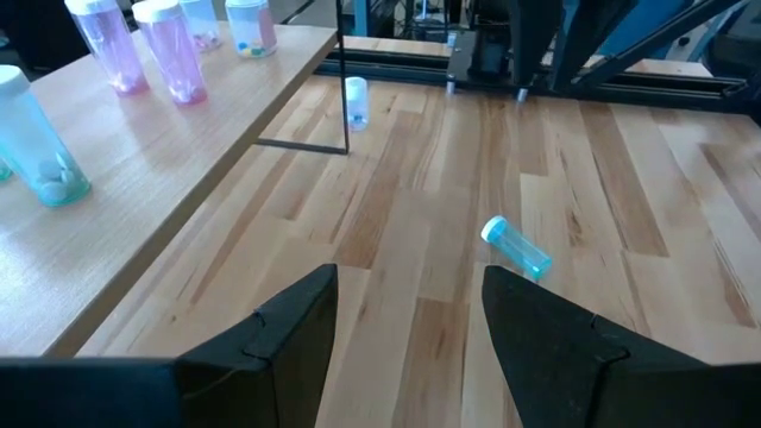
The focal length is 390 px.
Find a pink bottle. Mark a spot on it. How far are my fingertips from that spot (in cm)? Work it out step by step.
Where the fingertips would meet: pixel (418, 284), depth ≈ 11.0 cm
Pink bottle: pixel (181, 61), depth ≈ 24.9 cm
Forward = object depth − fingertip depth = 24.9 − 11.0 = 13.9 cm
Right of the fingertips ≈ -14.2 cm
Down from the fingertips ≈ -12.1 cm
Straight-line distance = √(forward² + right² + down²) = √(13.9² + (-14.2)² + (-12.1)²) = 23.3 cm
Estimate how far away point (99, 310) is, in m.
0.154
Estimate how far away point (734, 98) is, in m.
0.518
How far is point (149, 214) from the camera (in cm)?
18.7
